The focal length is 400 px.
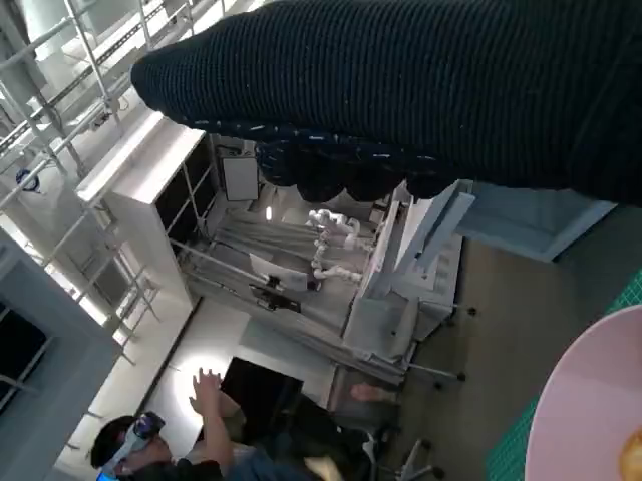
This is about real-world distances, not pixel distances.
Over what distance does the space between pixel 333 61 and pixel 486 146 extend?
33 mm

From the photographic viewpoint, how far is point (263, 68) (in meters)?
0.084

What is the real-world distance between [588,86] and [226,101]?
0.225ft

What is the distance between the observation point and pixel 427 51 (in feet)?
0.238

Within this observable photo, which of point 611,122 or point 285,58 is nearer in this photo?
point 611,122

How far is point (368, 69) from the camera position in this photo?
0.251 ft

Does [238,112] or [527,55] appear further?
[238,112]

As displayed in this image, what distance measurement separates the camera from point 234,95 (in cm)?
8.8

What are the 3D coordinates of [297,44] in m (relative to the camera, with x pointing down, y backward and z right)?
(-0.039, -0.081, -0.005)

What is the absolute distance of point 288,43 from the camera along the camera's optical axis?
0.269 feet

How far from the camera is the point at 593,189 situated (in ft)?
0.222

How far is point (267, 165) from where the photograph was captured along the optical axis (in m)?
0.116

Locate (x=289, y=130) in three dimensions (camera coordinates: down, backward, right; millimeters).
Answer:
(-24, -89, -7)

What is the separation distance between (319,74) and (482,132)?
0.033m

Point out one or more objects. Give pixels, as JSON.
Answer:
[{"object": "person", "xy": [151, 452]}]

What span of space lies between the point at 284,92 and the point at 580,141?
0.181ft

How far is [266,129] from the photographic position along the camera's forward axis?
0.301 ft
